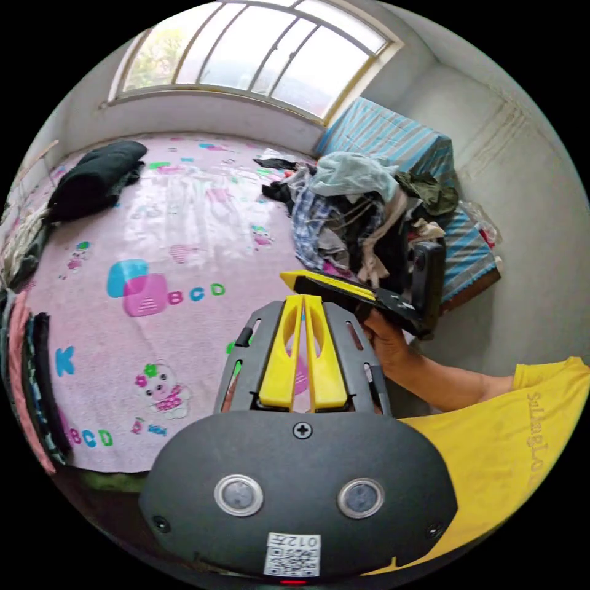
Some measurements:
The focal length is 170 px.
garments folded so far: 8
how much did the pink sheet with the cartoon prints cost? i can't tell the price of the pink sheet from a photo.
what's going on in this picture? it's a fisheye view of a room where someone in a yellow top is holding a gripper with yellow jaws, with a pink cartoon-print sheet, a pile of rumpled clothes and some folded clothes in front of a window.
Can you estimate how far point [317, 235] is from the pink patterned mat @ [184, 246] (millimeters)? Reply in plain English. distance from the pink patterned mat @ [184, 246] to point [317, 235] is roughly 626mm
Depth to point [212, 300], please. Give it in millimeters. Reply in plain English. Seen from the camera, point [212, 300] lies at a depth of 500mm.
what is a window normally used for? it's normally used to let light and fresh air into a room.
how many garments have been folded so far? 8 garments
